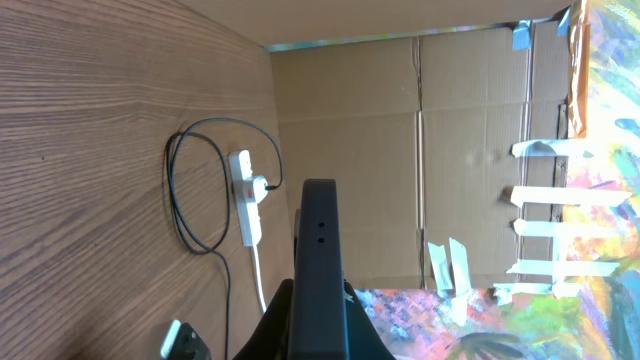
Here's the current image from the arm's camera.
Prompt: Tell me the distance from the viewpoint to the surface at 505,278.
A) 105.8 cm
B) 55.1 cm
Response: A

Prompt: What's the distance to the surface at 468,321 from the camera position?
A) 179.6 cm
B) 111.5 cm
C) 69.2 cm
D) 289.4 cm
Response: B

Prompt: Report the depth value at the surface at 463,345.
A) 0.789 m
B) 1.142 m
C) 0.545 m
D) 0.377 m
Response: B

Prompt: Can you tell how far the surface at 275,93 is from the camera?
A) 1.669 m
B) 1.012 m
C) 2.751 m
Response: B

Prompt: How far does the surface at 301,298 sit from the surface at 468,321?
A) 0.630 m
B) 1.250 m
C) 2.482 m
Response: B

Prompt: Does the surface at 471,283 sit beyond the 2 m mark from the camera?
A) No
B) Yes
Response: A

